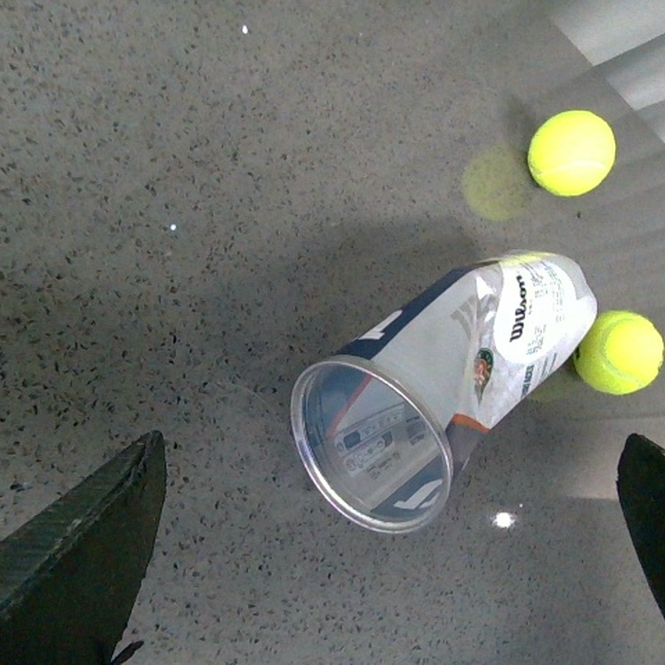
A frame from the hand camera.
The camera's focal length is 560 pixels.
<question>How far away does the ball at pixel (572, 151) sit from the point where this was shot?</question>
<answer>43 centimeters</answer>
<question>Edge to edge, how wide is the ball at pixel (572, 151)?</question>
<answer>6 centimeters</answer>
